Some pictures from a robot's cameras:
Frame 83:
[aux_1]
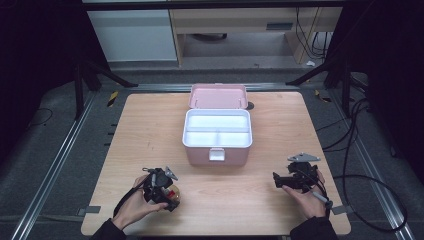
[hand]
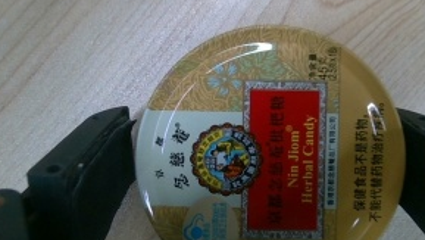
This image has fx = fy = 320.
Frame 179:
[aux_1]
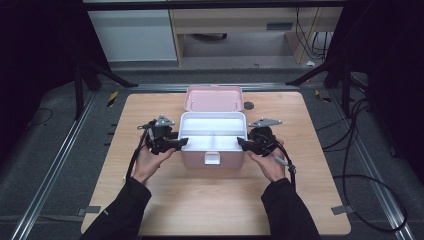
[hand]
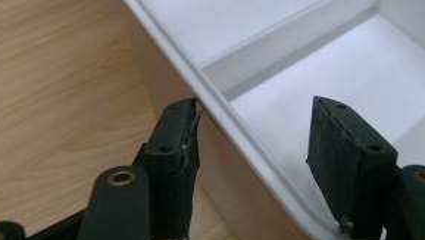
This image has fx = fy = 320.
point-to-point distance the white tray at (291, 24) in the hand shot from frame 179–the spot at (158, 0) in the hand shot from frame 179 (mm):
68
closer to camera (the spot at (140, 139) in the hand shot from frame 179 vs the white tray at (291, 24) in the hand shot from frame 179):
white tray at (291, 24) in the hand shot from frame 179
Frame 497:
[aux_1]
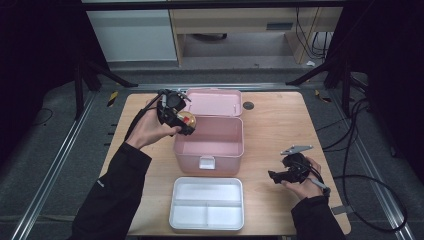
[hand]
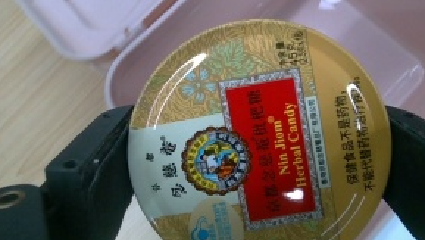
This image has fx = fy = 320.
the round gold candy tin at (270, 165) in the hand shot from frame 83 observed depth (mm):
82
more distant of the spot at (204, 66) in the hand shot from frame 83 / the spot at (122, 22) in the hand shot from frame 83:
spot at (122, 22) in the hand shot from frame 83
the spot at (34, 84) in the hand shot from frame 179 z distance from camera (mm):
249
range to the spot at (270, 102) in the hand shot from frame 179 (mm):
141
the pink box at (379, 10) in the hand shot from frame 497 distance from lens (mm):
275
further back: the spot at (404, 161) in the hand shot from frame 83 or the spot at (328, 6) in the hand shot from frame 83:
spot at (328, 6) in the hand shot from frame 83
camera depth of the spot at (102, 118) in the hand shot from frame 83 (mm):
85
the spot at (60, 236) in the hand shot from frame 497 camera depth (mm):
69
